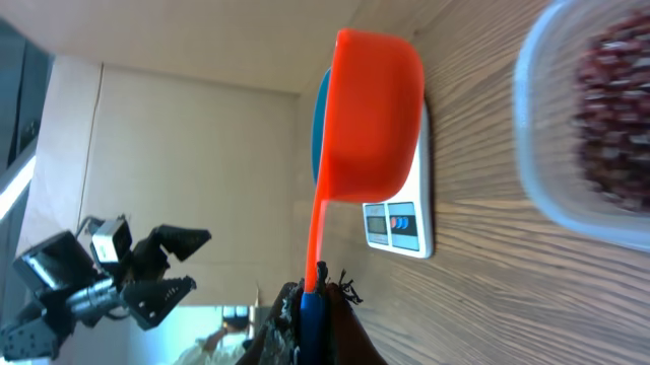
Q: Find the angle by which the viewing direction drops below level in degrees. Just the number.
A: 16
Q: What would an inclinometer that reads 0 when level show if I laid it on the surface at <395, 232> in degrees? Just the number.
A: 7
